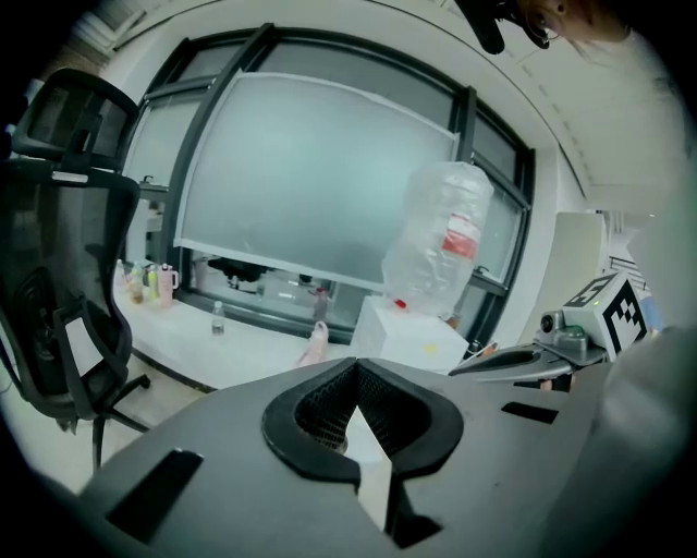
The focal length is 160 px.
Distance between point (343, 145) and the spot seen at (407, 332) please
[m] A rough figure will do. Answer: About 1.00 m
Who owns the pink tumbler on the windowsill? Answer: I can't tell from the photo who owns it.
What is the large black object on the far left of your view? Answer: An office chair
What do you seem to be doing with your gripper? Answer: Holding a thin white piece
